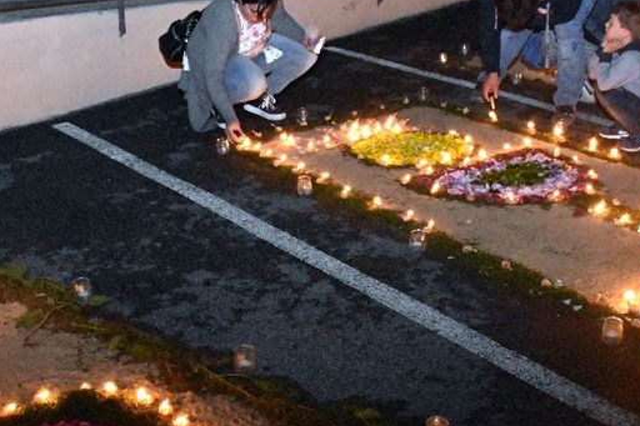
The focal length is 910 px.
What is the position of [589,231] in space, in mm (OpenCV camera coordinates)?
(1887, 133, 6362)

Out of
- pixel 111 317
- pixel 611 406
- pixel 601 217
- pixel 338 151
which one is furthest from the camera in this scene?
pixel 338 151

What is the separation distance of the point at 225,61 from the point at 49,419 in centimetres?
425

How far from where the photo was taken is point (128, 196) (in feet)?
23.3

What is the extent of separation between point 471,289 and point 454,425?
1.48 m

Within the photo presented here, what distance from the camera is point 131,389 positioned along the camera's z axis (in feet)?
15.0

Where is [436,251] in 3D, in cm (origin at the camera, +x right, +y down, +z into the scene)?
(79, 26, 611)

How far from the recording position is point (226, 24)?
7765mm

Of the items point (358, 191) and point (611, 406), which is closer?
point (611, 406)

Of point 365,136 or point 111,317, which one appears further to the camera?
point 365,136

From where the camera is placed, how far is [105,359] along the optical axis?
4836mm

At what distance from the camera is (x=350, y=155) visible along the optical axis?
7.96m

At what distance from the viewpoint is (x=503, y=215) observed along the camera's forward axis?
21.9ft

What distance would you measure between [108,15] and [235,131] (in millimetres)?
2343

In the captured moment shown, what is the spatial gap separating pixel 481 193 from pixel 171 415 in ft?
11.4

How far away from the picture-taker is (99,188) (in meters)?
7.31

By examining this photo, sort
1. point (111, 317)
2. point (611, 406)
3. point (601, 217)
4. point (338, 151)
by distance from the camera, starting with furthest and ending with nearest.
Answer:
1. point (338, 151)
2. point (601, 217)
3. point (111, 317)
4. point (611, 406)

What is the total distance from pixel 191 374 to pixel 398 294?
1470 mm

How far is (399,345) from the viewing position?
195 inches

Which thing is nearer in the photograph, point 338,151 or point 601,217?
point 601,217

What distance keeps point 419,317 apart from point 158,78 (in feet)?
18.4

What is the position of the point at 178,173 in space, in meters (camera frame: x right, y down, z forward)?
(-1.17, -0.32, 7.58)

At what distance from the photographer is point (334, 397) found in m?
4.47
